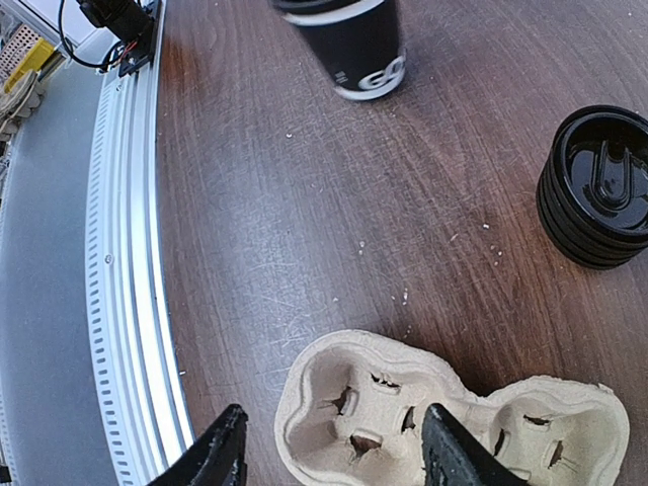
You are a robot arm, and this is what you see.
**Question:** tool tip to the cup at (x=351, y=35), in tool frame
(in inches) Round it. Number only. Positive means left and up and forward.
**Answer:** (0, 5, 7)

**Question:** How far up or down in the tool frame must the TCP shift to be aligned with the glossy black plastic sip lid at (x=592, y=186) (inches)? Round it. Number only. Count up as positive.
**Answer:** 2

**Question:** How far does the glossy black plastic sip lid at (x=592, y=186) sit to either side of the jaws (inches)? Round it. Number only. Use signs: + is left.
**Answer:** -6

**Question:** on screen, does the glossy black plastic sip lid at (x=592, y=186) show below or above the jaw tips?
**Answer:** above

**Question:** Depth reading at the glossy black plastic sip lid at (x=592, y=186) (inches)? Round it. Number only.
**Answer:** 6

